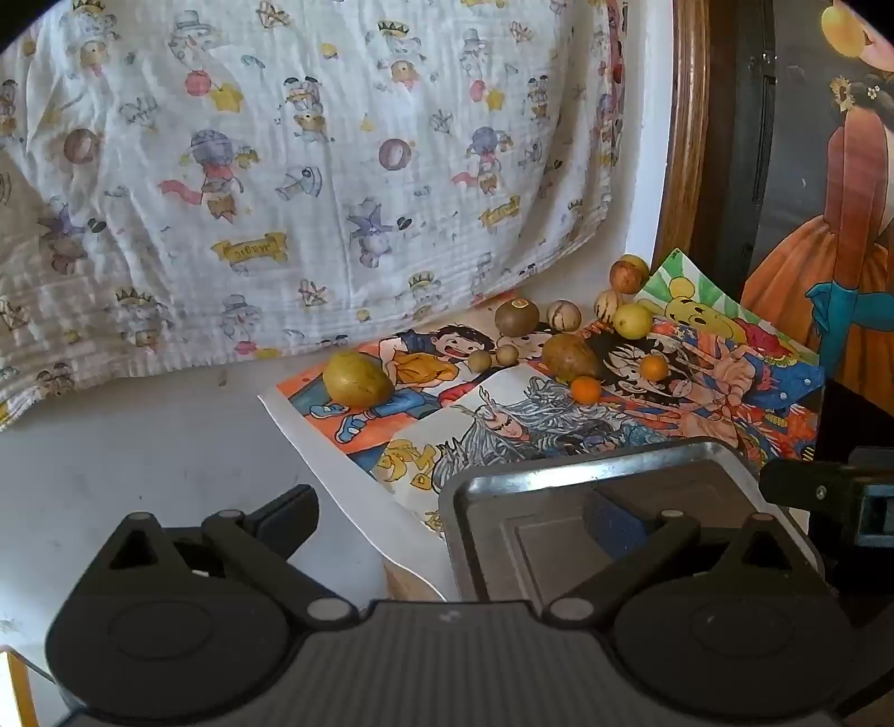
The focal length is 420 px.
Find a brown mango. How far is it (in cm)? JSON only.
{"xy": [569, 356], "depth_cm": 44.7}
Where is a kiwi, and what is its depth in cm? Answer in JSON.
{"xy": [516, 317], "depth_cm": 53.7}
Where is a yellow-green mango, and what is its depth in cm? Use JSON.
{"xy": [356, 381], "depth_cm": 39.0}
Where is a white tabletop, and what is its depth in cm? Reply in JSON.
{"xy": [139, 447], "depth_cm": 36.4}
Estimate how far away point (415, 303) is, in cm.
48.3
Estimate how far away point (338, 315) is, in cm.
43.0
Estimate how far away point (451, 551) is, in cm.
26.1
